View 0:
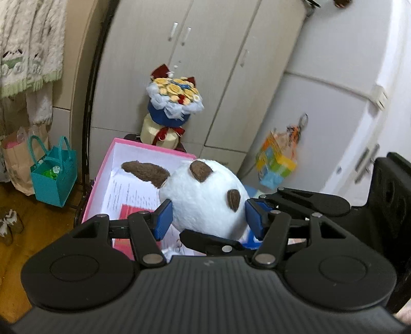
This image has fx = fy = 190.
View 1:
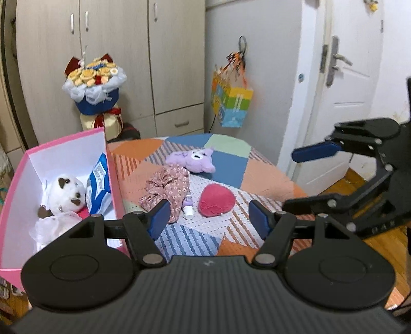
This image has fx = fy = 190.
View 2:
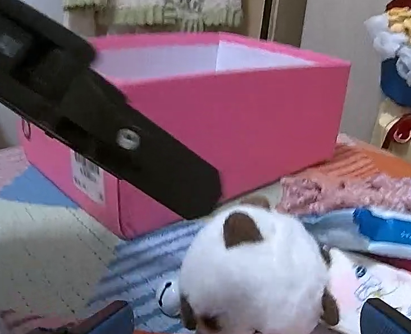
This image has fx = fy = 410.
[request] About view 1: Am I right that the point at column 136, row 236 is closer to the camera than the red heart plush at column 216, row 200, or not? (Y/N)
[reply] Y
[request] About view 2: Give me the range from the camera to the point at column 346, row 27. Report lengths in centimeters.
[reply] Roughly 101.8cm from the viewpoint.
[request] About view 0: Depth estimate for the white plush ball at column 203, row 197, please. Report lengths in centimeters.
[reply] Around 13.2cm.
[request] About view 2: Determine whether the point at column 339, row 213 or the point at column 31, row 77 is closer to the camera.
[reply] Pretty sure it's the point at column 31, row 77.
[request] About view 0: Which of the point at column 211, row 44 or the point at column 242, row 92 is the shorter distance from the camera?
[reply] The point at column 211, row 44 is closer.
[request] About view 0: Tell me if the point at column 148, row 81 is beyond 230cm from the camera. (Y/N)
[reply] N
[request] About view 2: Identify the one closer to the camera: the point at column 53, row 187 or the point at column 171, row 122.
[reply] The point at column 171, row 122.
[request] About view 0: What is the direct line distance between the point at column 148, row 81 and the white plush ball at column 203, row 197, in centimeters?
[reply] The distance is about 92.9cm.
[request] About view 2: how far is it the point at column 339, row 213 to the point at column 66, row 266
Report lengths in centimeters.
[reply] Approximately 16.9cm.
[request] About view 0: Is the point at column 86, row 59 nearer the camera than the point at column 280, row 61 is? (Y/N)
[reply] Y
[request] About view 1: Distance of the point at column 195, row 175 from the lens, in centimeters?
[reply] 41.2cm or so.
